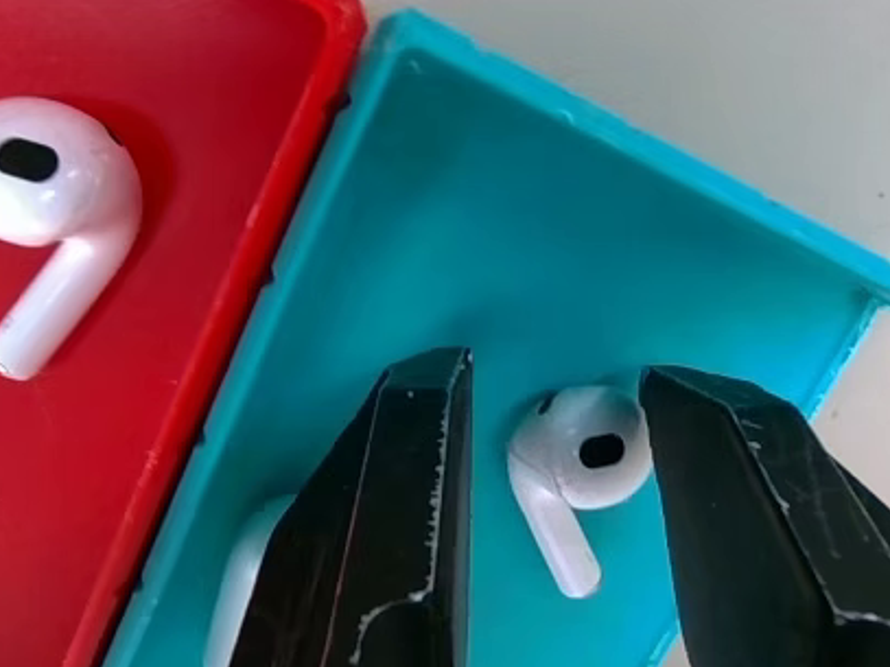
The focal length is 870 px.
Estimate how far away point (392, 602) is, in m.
0.059
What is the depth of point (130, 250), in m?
0.097
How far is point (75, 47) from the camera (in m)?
0.091
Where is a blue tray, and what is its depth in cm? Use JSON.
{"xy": [482, 211], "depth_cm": 10.1}
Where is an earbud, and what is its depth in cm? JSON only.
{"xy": [40, 173], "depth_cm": 8.3}
